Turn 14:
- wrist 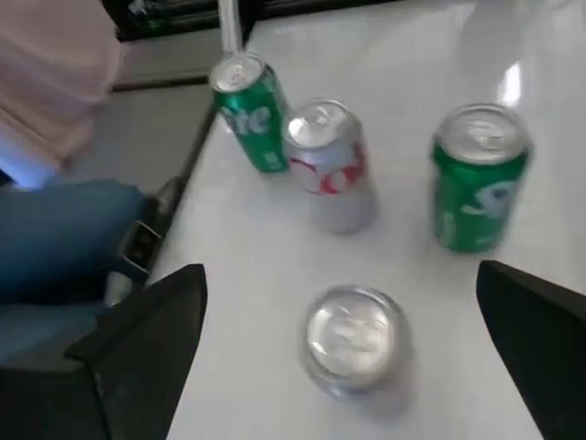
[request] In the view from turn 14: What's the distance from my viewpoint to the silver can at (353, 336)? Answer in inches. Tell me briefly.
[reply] Roughly 8.3 inches.
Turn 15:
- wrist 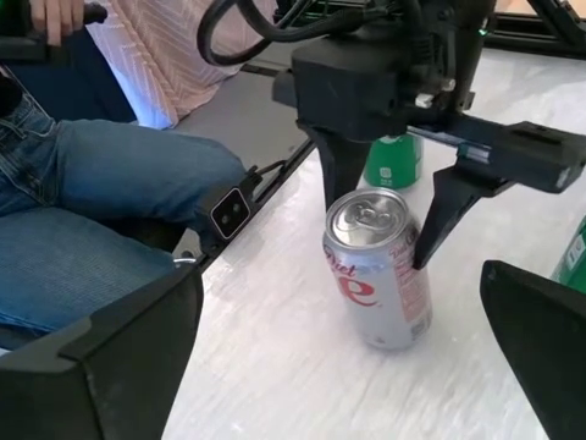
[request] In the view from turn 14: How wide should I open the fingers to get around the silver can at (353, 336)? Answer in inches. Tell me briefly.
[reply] About 2.2 inches across.
